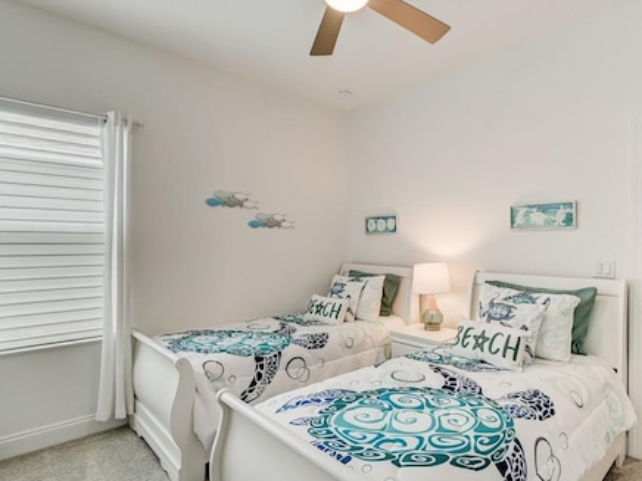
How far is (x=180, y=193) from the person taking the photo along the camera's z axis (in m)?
3.42

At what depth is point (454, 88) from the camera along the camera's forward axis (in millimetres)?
3356

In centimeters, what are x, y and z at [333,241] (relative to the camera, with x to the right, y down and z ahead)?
(17, 2, 438)

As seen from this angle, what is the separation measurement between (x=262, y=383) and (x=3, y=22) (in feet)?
9.02

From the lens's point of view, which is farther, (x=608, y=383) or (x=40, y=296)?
(x=40, y=296)

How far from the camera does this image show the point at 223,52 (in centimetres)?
329

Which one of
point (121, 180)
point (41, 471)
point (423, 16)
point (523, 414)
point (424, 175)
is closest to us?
point (523, 414)

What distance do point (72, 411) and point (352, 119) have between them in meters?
3.54

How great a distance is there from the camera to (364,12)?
8.37ft

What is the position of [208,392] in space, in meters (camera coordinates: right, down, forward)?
(-0.60, 0.84, 2.29)

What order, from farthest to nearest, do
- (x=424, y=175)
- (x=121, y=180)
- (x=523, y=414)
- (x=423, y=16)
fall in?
(x=424, y=175) > (x=121, y=180) > (x=423, y=16) > (x=523, y=414)

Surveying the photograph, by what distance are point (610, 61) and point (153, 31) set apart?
3.14 m

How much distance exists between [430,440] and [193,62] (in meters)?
3.36

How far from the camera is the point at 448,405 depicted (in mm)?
1584

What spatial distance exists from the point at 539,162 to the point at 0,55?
142 inches

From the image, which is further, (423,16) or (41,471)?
(41,471)

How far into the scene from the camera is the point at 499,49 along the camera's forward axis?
292cm

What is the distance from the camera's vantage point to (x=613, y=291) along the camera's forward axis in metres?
2.26

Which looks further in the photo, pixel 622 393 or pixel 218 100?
pixel 218 100

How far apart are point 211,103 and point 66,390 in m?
2.40

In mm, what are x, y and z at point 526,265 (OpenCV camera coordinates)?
(1564, 189, 2817)

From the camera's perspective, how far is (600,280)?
2346 millimetres

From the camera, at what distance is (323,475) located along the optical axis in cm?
119
